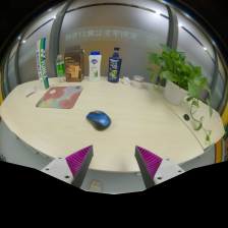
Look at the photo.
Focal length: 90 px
What's the blue mouse seen at <99, 120>'s width, in cm? Just the number.
Answer: 5.4
Estimate the camera's range to the blue mouse seen at <99, 120>. [cm] Just the number.
Answer: 28.0
